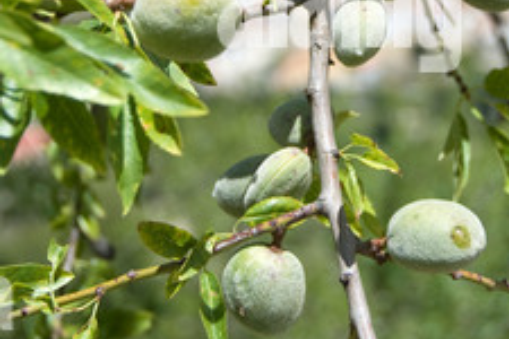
**Question:** So how far away from us is the unripe fruit on branch at (186, 16) in this picture, in centimetres? Roughly is fine.
**Answer:** 61 centimetres.

**Question:** So how far away from us is the spot at (326, 41) in this picture, in centimetres? Roughly is fine.
**Answer:** 66 centimetres.

**Question:** So how far away from us is the spot at (281, 306) in this picture, in centimetres? Roughly is fine.
**Answer:** 64 centimetres.

**Question:** So how far away from us is the spot at (202, 25) in this picture, in centimetres? Roughly is fine.
**Answer:** 61 centimetres.

